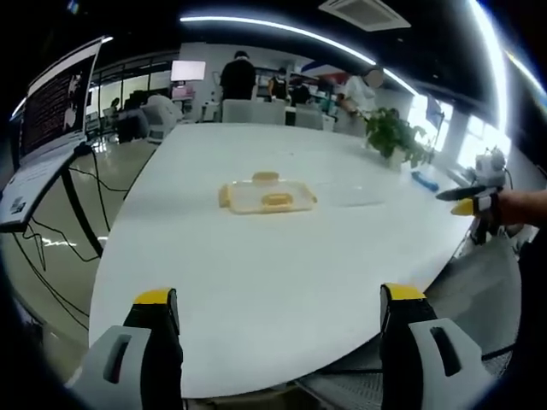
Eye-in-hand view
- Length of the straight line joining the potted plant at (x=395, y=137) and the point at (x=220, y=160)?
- 78 cm.
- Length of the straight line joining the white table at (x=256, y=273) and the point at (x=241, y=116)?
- 108 cm.
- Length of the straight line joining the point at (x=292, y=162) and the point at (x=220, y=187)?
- 28 cm.
